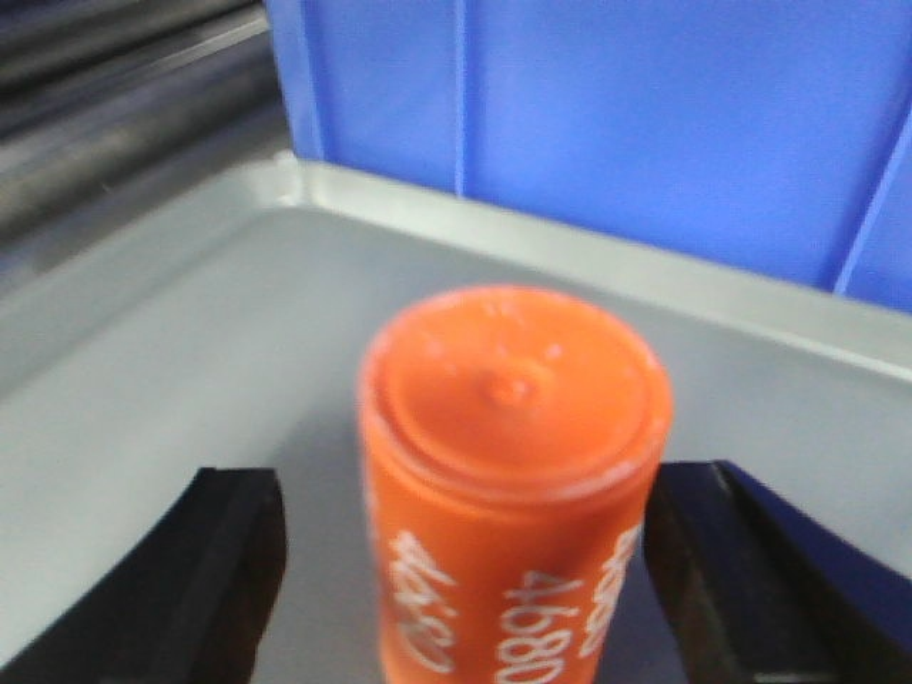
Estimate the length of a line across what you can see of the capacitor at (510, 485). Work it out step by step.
Real size ≈ 3.8 cm
Edges: (365, 485), (651, 485)
Size in pixels = 651 − 365 = 286 px
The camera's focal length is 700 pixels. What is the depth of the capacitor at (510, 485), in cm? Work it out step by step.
Distance from the camera = focal length × real size ÷ size in pixels = 700 × 3.8 ÷ 286 = 9.3 cm
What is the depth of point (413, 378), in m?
0.093
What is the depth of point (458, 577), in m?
0.092
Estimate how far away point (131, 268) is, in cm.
24.3
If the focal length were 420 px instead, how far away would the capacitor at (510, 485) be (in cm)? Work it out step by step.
Distance from the camera = focal length × real size ÷ size in pixels = 420 × 3.8 ÷ 286 = 5.6 cm
